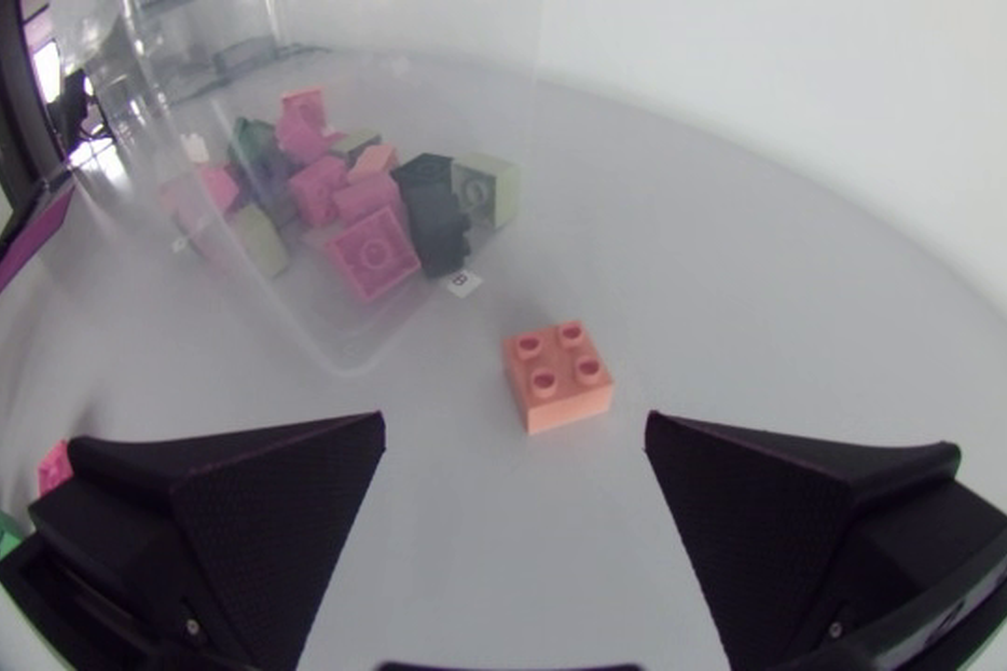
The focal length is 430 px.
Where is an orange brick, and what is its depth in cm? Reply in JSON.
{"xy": [560, 379], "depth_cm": 14.5}
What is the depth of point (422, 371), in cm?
16.9
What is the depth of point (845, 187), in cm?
26.8
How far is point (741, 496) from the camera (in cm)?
6.6
